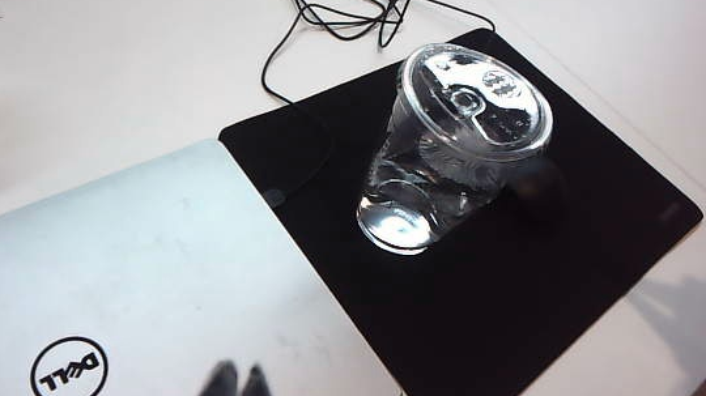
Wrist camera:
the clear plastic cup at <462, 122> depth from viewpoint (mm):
340
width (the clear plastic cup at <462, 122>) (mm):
79
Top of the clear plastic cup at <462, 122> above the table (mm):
152
